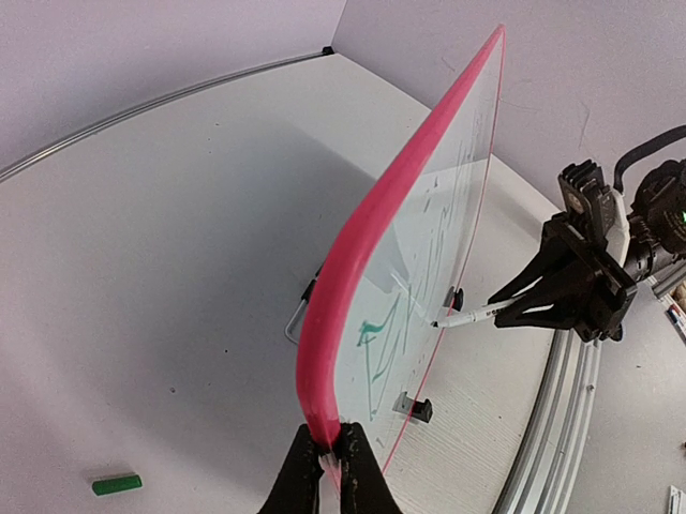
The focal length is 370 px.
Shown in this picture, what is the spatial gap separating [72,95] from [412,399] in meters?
0.60

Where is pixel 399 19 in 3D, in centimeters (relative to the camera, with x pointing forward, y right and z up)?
(74.4, 15.6, 55.1)

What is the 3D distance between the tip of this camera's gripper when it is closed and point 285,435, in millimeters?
237

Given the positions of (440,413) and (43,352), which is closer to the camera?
(43,352)

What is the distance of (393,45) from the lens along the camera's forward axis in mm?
789

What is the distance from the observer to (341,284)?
0.199 ft

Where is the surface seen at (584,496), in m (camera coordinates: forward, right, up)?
(0.314, 0.319, -0.313)

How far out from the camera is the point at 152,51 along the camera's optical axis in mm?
480

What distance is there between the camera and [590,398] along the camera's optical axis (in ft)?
1.33

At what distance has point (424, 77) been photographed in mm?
790

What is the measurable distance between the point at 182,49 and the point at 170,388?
53.9 cm

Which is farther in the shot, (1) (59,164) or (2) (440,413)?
(1) (59,164)

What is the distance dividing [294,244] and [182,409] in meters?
0.23

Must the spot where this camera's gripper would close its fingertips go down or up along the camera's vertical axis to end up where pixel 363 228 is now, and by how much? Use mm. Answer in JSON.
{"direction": "up", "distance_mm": 56}

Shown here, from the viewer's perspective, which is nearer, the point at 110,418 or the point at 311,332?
the point at 311,332

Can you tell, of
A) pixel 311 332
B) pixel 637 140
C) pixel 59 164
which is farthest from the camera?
pixel 637 140

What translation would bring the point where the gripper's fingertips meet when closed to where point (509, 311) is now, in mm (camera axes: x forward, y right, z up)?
(155, 131, 7)

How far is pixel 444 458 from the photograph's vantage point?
1.053 ft

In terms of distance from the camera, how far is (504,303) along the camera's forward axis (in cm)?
25.1

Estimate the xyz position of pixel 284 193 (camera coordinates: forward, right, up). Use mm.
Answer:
(477, -65, 76)

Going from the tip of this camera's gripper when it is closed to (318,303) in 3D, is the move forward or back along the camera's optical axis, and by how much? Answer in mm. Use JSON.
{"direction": "back", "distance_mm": 33}

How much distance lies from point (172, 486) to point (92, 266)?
236mm

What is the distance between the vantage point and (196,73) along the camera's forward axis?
593 mm

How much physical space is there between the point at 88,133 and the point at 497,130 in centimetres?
81.1

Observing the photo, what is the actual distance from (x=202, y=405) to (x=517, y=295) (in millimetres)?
279

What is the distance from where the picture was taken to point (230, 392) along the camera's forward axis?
12.05 inches

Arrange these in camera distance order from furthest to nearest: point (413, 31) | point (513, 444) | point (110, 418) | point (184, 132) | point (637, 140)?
1. point (413, 31)
2. point (637, 140)
3. point (184, 132)
4. point (513, 444)
5. point (110, 418)
